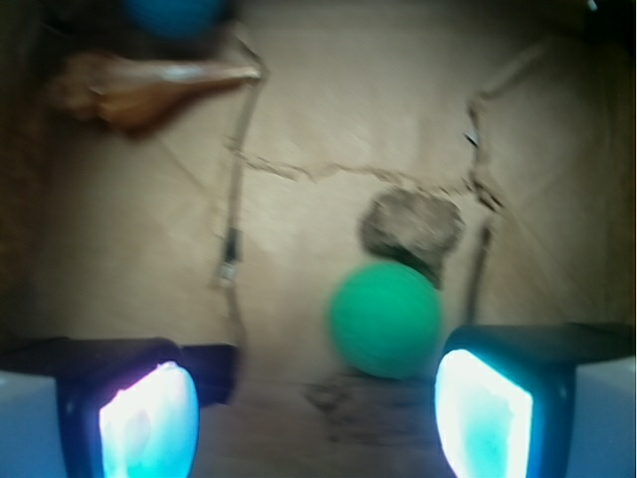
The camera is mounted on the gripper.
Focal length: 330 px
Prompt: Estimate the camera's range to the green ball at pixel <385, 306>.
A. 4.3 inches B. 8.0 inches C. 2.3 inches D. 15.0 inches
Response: A

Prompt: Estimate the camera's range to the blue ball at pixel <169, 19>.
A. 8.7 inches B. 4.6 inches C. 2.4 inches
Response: B

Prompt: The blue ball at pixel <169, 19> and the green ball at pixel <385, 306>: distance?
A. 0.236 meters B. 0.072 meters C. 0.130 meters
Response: C

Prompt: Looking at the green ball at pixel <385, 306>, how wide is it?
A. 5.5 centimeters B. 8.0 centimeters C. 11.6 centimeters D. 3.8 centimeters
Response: D

